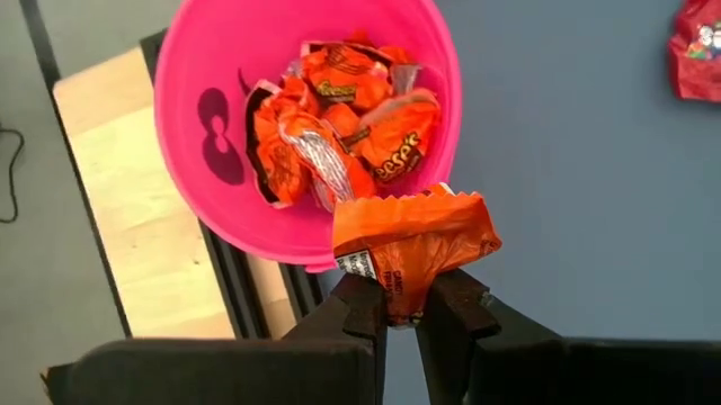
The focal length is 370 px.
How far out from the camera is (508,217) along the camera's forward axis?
0.856 ft

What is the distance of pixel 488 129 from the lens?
25.8 centimetres

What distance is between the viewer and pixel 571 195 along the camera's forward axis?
25.3 cm

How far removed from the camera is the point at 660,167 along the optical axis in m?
0.242

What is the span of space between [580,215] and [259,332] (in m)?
0.250

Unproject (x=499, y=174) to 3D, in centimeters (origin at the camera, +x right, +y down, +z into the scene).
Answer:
(9.7, -2.2, 25.9)

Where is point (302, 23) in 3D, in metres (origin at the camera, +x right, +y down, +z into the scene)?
(-0.036, -0.107, 0.213)

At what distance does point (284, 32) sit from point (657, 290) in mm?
300

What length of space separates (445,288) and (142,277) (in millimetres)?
315

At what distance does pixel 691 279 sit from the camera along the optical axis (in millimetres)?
245

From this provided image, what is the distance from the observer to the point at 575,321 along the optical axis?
0.854 feet

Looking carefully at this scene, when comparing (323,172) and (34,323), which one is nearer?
(323,172)

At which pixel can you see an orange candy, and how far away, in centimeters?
[415,239], 8.7 centimeters

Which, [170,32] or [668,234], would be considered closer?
[170,32]

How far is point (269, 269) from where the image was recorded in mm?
280

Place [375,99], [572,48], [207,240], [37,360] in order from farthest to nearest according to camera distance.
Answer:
[37,360] > [207,240] > [572,48] > [375,99]

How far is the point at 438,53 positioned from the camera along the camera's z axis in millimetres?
166
